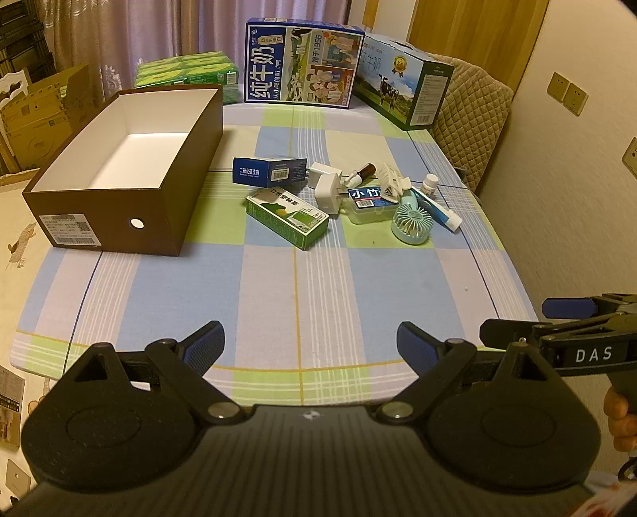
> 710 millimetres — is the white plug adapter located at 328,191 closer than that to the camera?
yes
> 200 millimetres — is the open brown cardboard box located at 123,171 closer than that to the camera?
no
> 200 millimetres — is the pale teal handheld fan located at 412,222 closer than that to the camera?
no
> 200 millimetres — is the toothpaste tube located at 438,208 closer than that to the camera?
no
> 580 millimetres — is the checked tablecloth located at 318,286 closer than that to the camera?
yes
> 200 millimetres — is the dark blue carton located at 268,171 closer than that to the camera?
no
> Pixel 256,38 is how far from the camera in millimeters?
Pixel 256,38 sits about 553 millimetres away.
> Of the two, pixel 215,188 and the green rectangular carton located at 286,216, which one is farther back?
Pixel 215,188 is the more distant one.
